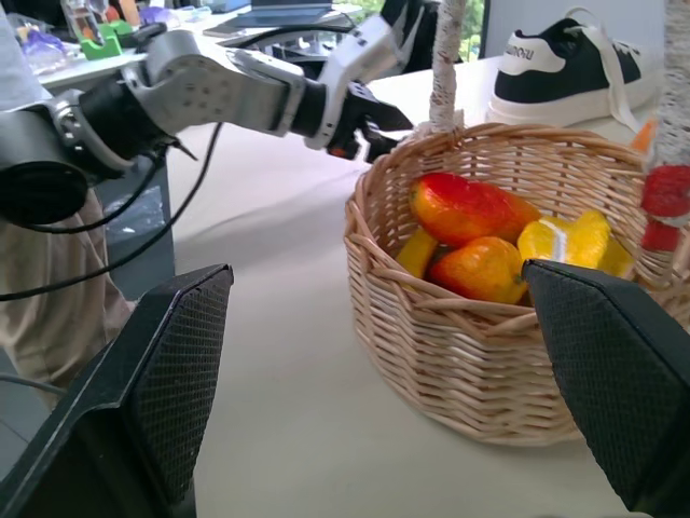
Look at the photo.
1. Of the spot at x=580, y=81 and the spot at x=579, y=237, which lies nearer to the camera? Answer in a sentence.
Of the two, the spot at x=580, y=81 and the spot at x=579, y=237, the one nearest the camera is the spot at x=579, y=237.
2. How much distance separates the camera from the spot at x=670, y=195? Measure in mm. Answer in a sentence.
The spot at x=670, y=195 appears at a camera distance of 148 mm.
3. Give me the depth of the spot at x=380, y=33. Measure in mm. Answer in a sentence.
The estimated depth of the spot at x=380, y=33 from the camera is 332 mm.
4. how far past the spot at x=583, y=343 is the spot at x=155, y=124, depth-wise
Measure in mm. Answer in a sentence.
The depth of the spot at x=155, y=124 minus the depth of the spot at x=583, y=343 comes out to 231 mm.
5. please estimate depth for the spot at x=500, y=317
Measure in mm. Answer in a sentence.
The spot at x=500, y=317 sits 171 mm from the camera.
